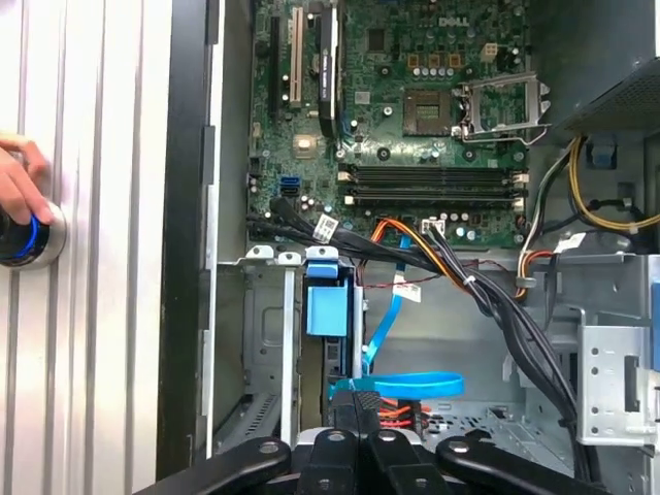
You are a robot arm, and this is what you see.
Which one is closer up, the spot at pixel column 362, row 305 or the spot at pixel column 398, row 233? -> spot at pixel column 362, row 305
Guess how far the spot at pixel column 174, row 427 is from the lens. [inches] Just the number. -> 8.1
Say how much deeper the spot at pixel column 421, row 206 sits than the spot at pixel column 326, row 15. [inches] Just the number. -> 2.0
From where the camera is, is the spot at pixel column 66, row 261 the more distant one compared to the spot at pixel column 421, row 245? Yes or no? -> yes
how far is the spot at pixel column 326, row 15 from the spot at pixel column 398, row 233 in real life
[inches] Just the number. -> 6.9
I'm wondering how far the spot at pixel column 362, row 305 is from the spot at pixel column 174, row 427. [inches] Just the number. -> 4.6
